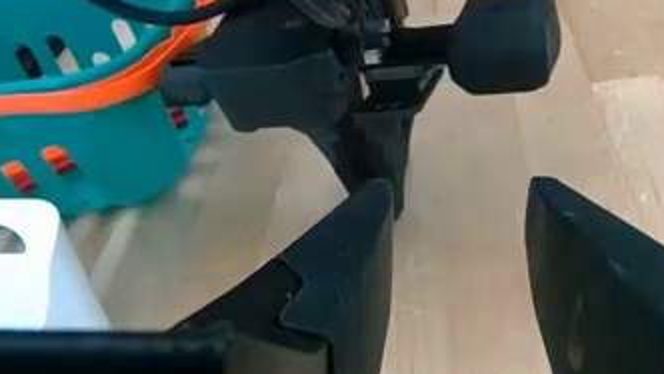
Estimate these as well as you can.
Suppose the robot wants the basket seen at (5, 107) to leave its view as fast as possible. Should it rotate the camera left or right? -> right
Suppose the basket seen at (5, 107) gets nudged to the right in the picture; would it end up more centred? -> yes
